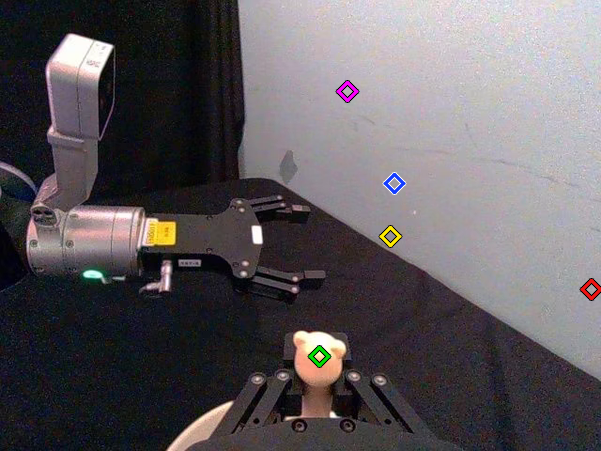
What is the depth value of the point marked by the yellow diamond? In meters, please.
0.580 meters
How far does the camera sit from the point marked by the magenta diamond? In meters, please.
0.594 meters
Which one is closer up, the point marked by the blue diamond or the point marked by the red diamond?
The point marked by the red diamond
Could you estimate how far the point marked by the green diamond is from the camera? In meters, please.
0.132 meters
